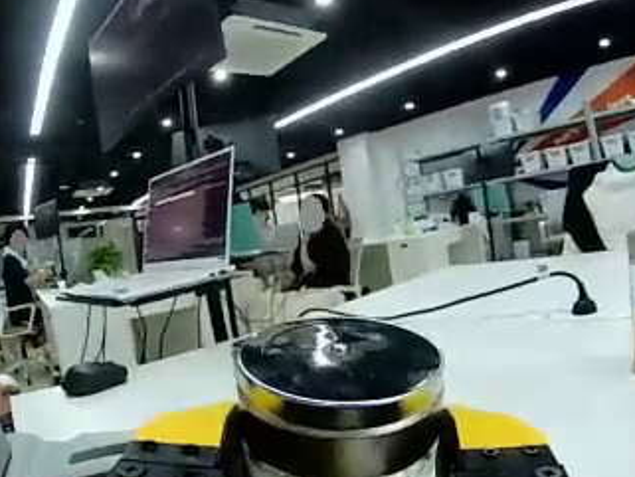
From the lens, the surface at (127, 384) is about 50.9 cm away.
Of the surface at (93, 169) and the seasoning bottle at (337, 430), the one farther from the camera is the surface at (93, 169).
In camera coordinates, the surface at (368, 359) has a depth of 10.0 cm.
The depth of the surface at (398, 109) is 579.9 cm.
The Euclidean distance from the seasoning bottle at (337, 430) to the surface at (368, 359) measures 2.2 cm.
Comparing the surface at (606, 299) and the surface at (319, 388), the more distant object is the surface at (606, 299).
